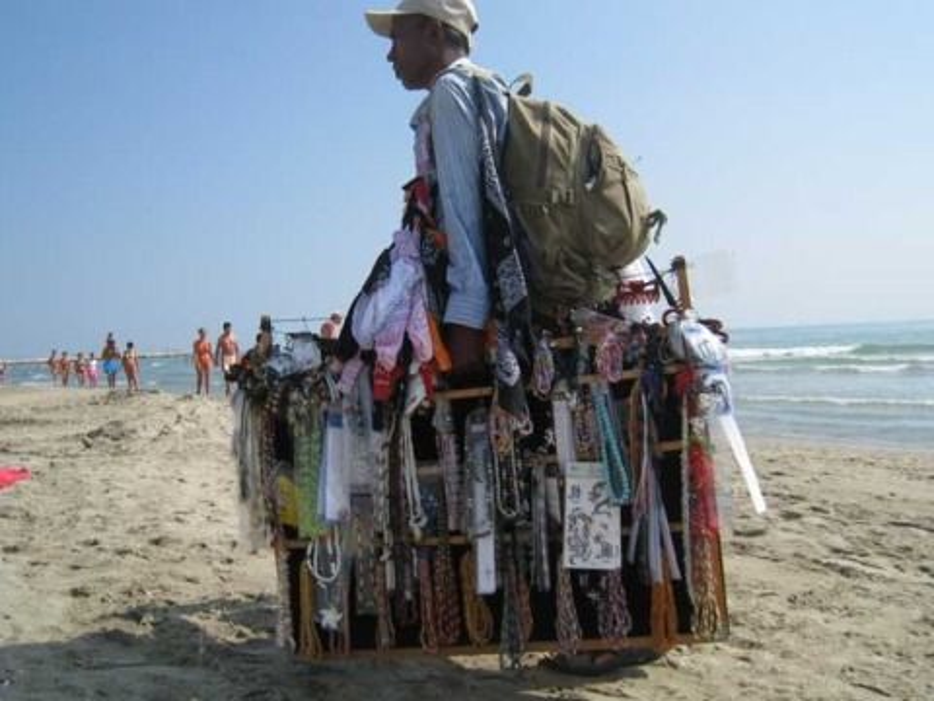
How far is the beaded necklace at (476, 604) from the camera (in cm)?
276.8
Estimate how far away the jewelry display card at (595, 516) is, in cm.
263.9
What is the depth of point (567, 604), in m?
2.697
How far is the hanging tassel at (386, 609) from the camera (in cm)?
282.4
